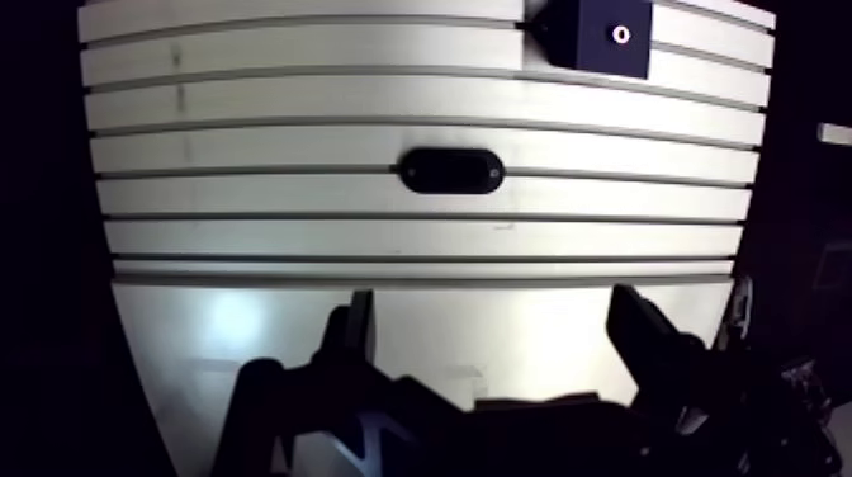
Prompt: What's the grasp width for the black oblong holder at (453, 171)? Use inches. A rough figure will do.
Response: 2 in

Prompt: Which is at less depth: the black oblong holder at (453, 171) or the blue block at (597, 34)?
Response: The blue block

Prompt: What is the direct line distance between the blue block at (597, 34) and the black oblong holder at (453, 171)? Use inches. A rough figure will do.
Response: 8 in

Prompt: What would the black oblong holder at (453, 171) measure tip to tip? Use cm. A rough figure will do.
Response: 11 cm

